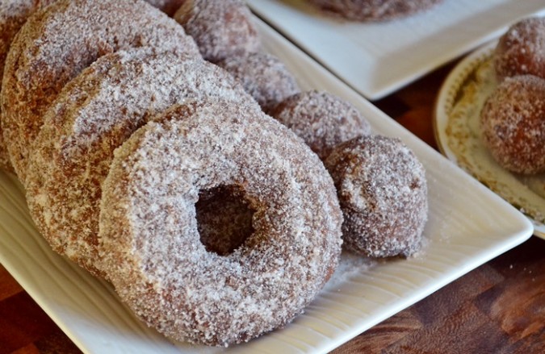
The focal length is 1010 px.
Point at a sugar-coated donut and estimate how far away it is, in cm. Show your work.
Location: (173, 235)
Endpoints: (134, 133), (299, 312)
Apparent size = sqrt((299 - 134)^2 + (312 - 133)^2) = 243 px
Actual size: about 8.2 cm
Depth = focal length * actual size / apparent size = 1010 * 8.2 / 243 = 34.1 cm
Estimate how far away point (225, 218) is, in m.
0.367
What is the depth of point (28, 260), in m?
0.367
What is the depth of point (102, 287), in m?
0.367
